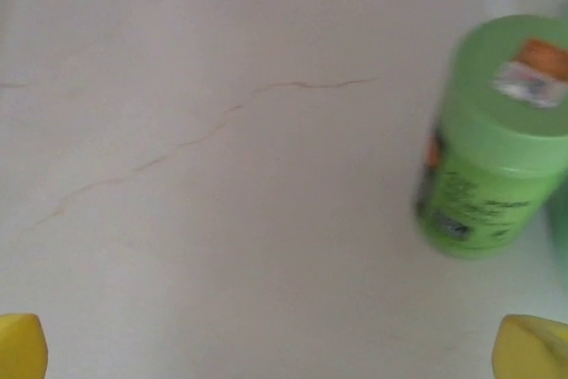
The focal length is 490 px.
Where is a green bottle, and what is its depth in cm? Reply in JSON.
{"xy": [535, 89], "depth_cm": 14.4}
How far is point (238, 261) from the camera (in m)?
0.244
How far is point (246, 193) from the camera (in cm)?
26.2
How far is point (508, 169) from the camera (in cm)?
15.4
